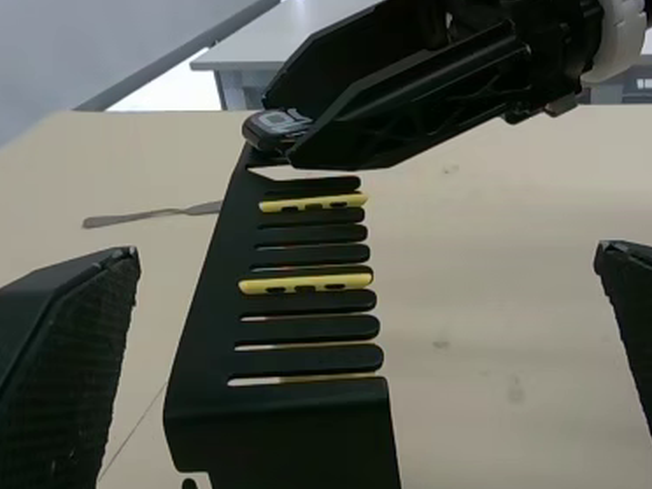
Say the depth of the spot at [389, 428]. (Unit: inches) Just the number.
5.7
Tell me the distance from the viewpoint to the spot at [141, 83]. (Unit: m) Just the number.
1.114
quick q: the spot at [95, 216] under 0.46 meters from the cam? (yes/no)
no
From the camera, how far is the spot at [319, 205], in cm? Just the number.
18.3
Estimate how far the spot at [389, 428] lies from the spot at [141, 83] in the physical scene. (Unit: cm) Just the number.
106.4
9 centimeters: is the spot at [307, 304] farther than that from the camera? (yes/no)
yes
